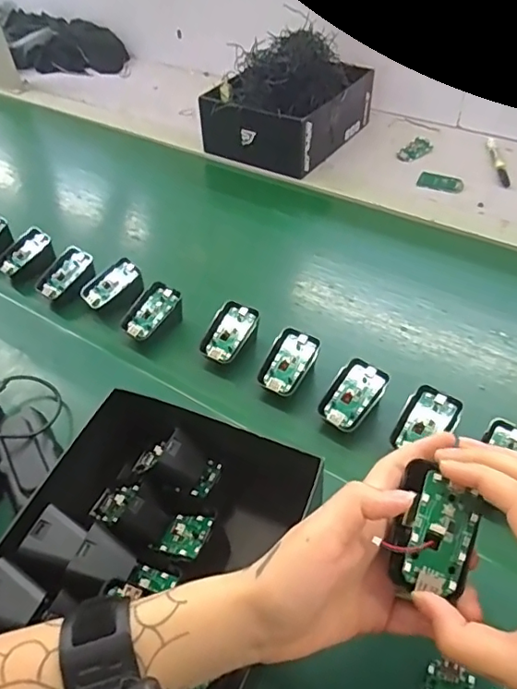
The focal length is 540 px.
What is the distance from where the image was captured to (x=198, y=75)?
45.37 inches

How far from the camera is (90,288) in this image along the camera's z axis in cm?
62.8

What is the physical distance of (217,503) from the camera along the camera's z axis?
40.8 centimetres

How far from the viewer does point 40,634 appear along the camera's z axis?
271 millimetres

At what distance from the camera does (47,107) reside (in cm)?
104.1

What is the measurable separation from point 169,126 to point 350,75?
0.357 meters

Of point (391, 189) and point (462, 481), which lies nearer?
point (462, 481)

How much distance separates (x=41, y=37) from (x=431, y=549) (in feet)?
4.376

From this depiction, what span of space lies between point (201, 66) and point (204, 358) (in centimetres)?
85.2

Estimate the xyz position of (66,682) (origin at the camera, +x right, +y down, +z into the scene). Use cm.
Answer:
(-9.2, 16.2, 25.7)

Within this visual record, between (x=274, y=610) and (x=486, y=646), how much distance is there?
10.1cm

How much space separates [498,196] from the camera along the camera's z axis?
755 millimetres

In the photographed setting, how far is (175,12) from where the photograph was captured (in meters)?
1.119

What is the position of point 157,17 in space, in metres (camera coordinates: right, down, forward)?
(-0.215, -0.697, 1.144)

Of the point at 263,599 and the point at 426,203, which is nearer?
the point at 263,599

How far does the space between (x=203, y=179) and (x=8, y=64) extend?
527 mm

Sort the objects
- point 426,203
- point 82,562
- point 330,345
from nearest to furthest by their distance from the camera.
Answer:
point 82,562
point 330,345
point 426,203

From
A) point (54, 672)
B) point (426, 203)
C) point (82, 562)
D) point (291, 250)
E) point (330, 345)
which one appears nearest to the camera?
point (54, 672)

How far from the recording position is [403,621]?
0.301 metres

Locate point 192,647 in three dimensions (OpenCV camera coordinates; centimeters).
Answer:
(-3.3, 15.3, 27.0)

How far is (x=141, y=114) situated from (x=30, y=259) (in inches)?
19.53

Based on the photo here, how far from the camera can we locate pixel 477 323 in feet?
1.944

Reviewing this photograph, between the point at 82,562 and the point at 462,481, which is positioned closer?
the point at 462,481
